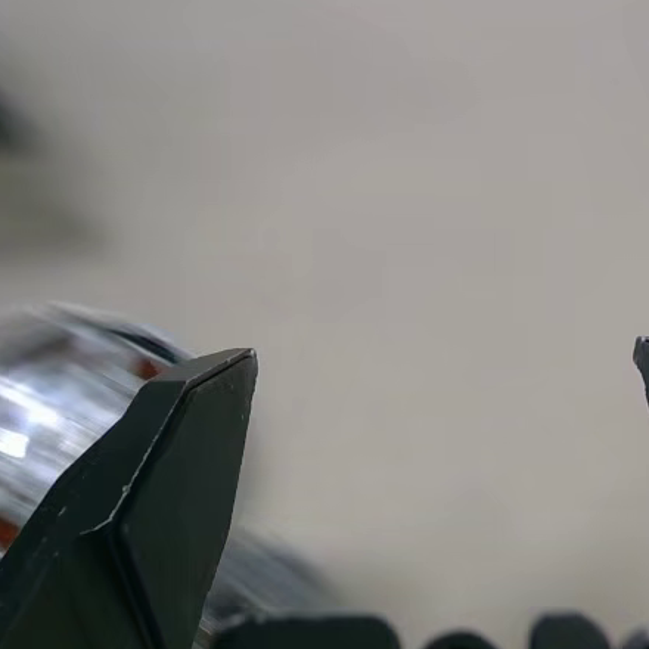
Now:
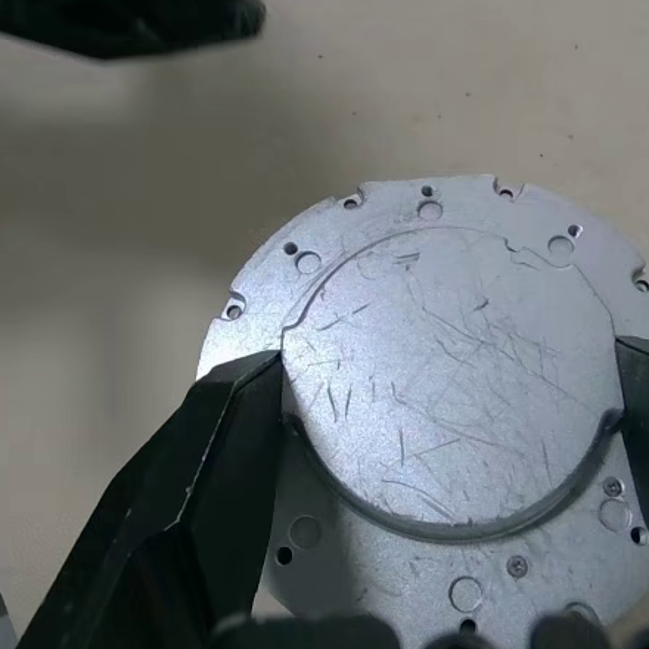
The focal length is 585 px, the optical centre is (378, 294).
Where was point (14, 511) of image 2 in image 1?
out of view
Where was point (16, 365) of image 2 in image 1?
out of view
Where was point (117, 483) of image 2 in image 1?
on the gripper
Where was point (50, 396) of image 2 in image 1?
out of view
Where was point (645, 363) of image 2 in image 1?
on the gripper
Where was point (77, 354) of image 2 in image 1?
out of view
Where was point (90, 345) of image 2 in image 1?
out of view
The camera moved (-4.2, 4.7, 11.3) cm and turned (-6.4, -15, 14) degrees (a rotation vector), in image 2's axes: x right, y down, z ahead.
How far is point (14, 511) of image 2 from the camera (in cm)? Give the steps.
Same point in image 1: out of view, so can't triangulate
Estimated depth ≈ 12.7 cm
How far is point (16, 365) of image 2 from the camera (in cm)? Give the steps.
Same point in image 1: out of view, so can't triangulate
Estimated depth ≈ 13.8 cm
